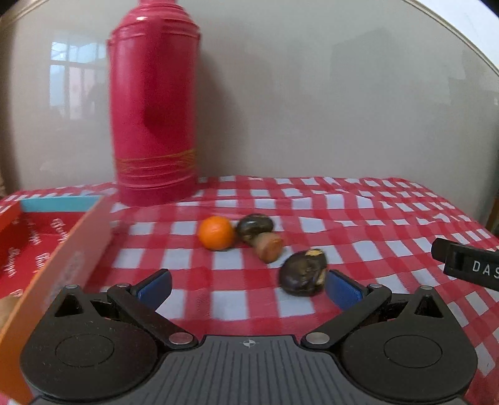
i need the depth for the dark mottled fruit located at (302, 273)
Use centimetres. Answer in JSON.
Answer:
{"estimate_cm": 19.7}
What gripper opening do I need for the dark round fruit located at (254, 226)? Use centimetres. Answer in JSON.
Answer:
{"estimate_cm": 2.5}
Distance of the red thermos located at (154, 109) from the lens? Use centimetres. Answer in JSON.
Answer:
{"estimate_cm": 27.4}
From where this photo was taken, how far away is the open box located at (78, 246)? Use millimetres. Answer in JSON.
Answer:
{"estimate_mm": 177}
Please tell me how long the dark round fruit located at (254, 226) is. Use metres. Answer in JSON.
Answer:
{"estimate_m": 0.041}
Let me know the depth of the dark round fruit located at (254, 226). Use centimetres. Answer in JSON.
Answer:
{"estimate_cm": 25.2}
